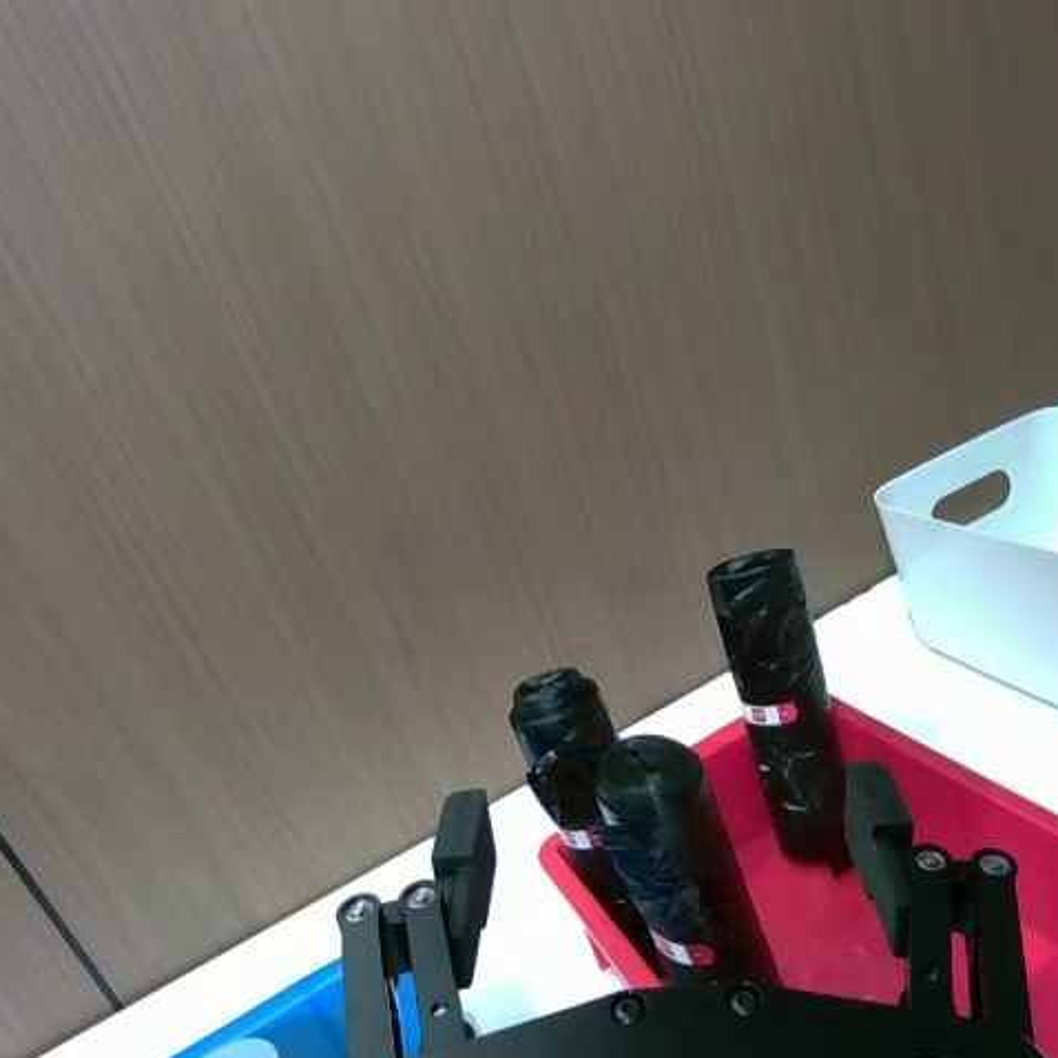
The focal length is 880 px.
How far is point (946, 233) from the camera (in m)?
0.694
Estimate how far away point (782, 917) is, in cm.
43.3
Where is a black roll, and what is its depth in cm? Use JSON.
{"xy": [665, 835], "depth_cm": 30.1}
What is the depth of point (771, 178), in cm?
61.6
